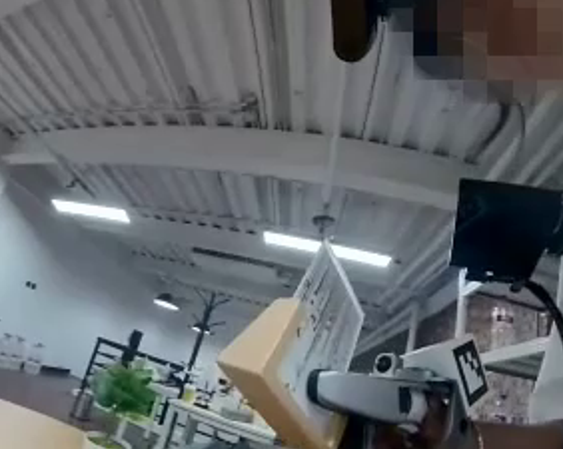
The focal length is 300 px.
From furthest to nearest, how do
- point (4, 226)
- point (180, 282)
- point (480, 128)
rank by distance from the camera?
point (180, 282), point (4, 226), point (480, 128)

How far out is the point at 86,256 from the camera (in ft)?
16.072

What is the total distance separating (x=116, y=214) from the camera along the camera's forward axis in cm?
332.1

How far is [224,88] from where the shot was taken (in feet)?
7.891

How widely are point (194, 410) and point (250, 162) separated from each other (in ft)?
6.628

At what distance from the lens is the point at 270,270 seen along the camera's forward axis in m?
4.946

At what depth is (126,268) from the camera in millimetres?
5525

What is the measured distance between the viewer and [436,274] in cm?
330.9

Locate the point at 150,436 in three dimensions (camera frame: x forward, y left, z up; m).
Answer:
(2.847, 1.554, -2.574)

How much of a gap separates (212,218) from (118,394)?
383.3cm

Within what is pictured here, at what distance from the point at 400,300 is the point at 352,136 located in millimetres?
2650

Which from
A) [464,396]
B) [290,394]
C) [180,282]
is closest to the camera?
[290,394]

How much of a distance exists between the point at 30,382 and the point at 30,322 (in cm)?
112.0

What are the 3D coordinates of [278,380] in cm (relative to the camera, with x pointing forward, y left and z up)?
(16.6, -0.1, -9.3)

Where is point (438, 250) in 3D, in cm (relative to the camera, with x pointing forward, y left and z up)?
(320.6, -170.8, -22.9)

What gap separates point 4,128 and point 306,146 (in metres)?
3.908

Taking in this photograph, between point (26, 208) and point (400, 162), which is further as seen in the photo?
point (26, 208)

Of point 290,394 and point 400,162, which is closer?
point 290,394

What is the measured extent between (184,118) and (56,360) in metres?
4.918

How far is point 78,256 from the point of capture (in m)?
4.758

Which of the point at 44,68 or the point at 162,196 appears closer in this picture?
the point at 44,68

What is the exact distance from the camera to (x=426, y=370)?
237mm

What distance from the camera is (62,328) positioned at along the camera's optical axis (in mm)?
4365
